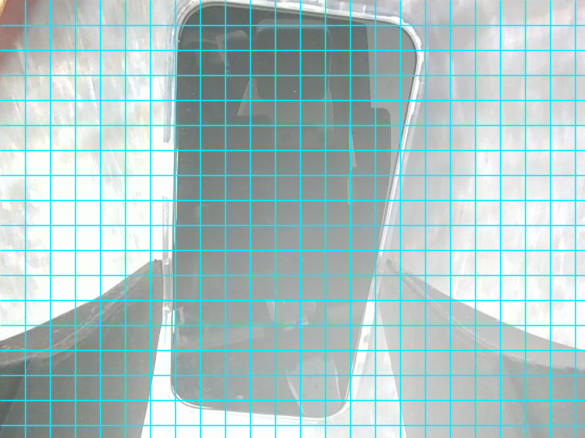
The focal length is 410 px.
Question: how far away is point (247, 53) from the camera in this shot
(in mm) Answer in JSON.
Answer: {"result_mm": 119}

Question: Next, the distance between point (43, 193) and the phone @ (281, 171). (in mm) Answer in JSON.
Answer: {"result_mm": 98}

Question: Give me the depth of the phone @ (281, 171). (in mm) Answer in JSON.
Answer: {"result_mm": 131}

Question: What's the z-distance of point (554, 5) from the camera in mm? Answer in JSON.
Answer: {"result_mm": 118}

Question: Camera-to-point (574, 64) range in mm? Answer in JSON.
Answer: {"result_mm": 123}

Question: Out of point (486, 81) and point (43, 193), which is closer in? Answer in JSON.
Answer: {"result": "point (486, 81)"}

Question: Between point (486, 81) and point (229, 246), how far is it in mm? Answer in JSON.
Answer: {"result_mm": 97}

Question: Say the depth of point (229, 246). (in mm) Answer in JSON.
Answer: {"result_mm": 139}

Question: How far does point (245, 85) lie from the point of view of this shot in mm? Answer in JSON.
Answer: {"result_mm": 122}

